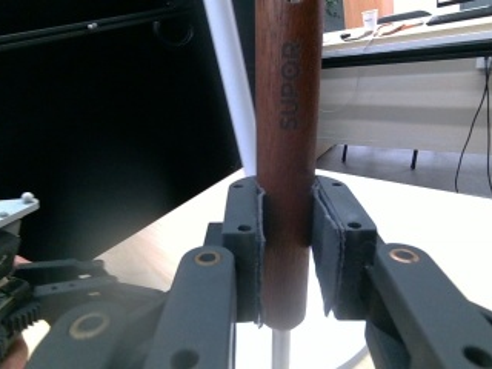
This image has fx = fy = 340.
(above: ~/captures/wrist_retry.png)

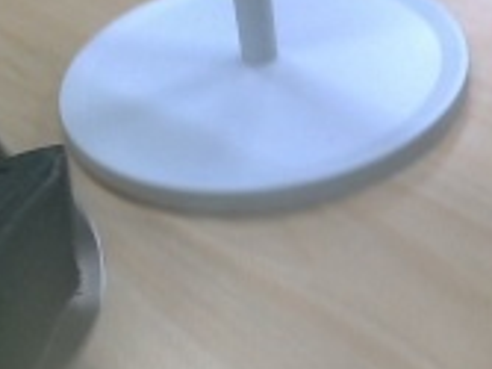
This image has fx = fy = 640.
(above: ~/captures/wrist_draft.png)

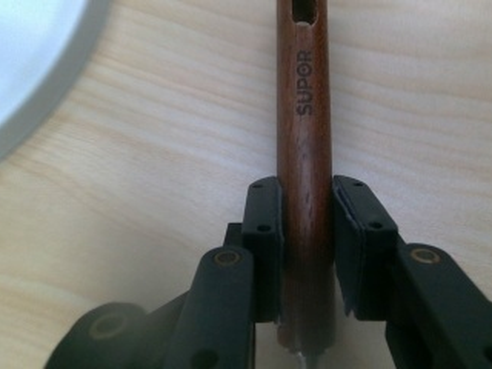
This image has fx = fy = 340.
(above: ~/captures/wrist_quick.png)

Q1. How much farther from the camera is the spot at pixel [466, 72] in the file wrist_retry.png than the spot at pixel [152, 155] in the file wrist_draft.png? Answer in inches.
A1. 35.8 inches

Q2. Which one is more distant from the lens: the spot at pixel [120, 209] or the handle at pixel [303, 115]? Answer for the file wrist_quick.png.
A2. the spot at pixel [120, 209]

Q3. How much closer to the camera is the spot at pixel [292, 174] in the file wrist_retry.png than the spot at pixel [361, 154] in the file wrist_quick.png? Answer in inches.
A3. 1.0 inches

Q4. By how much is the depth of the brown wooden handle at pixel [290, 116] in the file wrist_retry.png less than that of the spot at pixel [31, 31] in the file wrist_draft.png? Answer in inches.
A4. 12.9 inches

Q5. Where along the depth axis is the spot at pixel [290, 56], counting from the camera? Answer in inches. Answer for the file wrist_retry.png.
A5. 3.3 inches

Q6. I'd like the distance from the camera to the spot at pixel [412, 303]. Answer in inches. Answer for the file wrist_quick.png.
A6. 2.3 inches

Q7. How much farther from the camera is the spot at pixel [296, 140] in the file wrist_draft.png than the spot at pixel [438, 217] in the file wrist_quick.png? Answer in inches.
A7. 6.3 inches

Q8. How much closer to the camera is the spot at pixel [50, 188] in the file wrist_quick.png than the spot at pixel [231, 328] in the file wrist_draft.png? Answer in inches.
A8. 3.5 inches

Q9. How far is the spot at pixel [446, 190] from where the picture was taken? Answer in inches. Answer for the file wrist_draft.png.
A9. 9.9 inches

